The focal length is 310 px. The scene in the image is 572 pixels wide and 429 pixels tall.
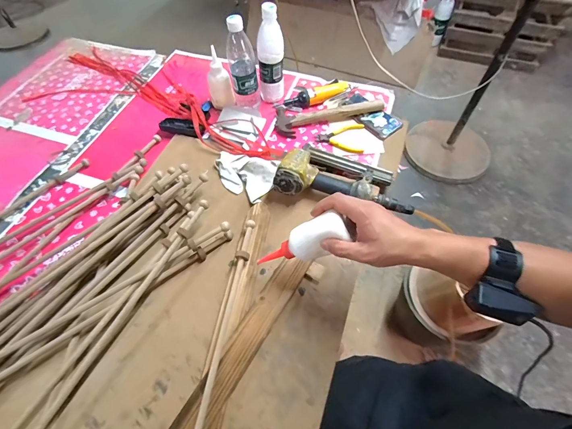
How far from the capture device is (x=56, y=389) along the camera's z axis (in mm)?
460

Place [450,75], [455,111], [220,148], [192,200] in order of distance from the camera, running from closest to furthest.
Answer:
[192,200], [220,148], [455,111], [450,75]

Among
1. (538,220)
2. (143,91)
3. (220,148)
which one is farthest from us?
(538,220)

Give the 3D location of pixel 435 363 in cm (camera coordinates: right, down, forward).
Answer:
(25.1, 24.9, 52.0)

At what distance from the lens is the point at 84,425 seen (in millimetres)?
449

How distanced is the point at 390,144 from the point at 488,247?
108.5cm

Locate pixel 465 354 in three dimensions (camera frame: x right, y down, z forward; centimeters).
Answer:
(60.0, 46.9, 103.7)

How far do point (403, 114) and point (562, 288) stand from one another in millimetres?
1464

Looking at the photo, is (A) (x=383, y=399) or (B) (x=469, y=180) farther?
(B) (x=469, y=180)

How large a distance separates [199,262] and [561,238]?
138.7 centimetres

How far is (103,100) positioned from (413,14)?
4.714ft

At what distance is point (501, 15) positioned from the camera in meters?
1.49

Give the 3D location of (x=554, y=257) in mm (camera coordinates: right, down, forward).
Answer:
(322, 51, 371)

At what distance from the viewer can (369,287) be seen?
1.15 meters

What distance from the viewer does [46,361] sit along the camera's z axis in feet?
1.59

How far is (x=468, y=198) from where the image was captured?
131.5 centimetres

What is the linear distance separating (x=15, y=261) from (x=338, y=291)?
0.62 meters

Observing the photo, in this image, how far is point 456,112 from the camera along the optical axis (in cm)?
149.5

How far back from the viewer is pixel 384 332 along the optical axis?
1.10 metres

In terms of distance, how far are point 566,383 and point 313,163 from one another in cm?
107.9

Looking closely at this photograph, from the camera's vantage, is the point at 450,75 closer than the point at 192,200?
No

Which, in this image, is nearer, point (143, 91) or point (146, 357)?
point (146, 357)

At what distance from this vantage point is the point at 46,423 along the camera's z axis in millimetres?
443
